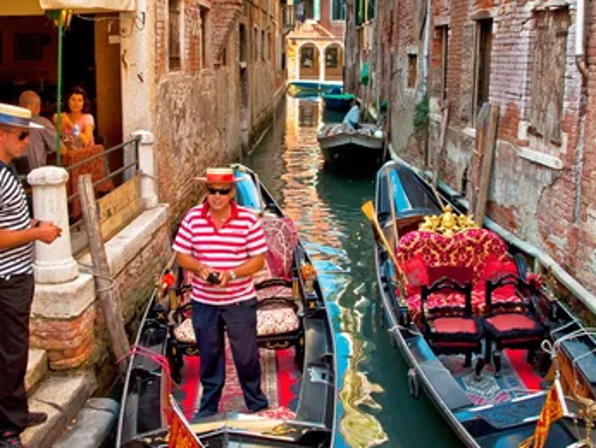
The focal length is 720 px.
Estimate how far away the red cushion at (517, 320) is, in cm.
449.2
